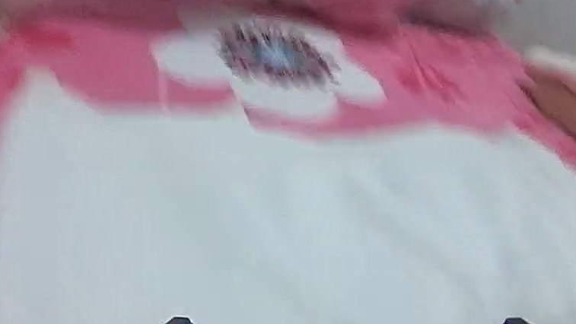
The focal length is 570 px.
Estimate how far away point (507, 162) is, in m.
0.50
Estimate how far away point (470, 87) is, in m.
0.74
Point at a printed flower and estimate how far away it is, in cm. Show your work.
Pixel: (293, 70)
Endpoints: (164, 38), (383, 92)
Span in the image = sqrt((383 - 164)^2 + (92 - 38)^2) = 226 px
True span: about 23.5 cm
Depth = focal length * true span / span in the image = 570 * 23.5 / 226 = 59.3 cm
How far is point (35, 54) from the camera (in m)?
0.41
